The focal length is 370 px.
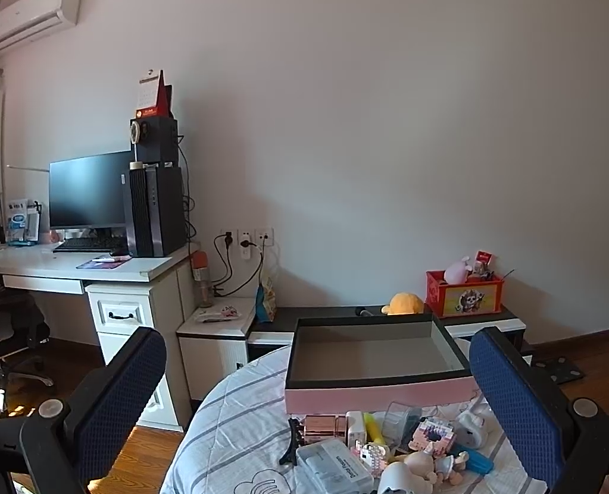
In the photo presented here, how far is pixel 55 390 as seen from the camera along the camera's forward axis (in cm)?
153.9

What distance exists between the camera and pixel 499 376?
0.090 meters

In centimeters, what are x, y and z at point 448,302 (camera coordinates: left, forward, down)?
(-63.3, 152.2, 25.1)

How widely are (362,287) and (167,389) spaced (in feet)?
3.297

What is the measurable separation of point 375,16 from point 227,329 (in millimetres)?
1605

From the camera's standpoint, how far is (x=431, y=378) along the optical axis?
0.491 m

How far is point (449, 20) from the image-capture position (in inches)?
58.63

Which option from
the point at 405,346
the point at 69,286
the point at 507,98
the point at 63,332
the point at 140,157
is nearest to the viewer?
the point at 405,346

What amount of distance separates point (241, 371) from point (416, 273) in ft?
4.192

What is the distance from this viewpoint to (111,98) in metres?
1.653

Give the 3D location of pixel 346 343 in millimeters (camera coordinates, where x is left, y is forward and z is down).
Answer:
(-84, 722, 196)

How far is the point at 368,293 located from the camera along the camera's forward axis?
5.758 ft

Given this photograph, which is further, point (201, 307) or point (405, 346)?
point (201, 307)

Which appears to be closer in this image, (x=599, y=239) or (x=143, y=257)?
(x=143, y=257)

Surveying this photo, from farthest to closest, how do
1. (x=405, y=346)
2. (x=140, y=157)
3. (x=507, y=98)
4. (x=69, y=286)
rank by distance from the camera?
1. (x=507, y=98)
2. (x=140, y=157)
3. (x=69, y=286)
4. (x=405, y=346)

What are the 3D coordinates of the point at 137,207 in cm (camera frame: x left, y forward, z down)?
(68.2, 137.9, -15.2)

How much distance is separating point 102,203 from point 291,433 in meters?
1.559

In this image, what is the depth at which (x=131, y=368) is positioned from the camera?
89 millimetres

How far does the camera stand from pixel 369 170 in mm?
1651

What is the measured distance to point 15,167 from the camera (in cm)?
176.4

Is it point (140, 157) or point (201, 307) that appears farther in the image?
point (201, 307)

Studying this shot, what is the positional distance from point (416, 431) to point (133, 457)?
4.264 ft

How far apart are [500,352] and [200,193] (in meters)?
1.733
